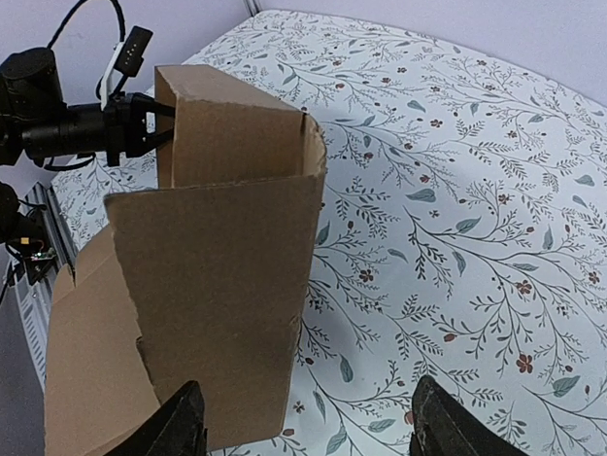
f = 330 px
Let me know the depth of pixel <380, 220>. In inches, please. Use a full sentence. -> Seen from the camera, pixel <380, 220> lies at a depth of 13.9 in.
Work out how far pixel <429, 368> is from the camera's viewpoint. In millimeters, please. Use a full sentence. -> The camera is separated from pixel <429, 368> by 263 mm.
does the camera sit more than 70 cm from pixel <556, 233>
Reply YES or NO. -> NO
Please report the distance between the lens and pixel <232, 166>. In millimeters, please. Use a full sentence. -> Pixel <232, 166> appears at a camera distance of 142 mm.
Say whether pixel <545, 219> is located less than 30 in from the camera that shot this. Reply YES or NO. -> YES
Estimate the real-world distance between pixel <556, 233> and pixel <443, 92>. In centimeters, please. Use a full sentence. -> The direct distance between pixel <556, 233> and pixel <443, 92> works out to 26.5 cm.
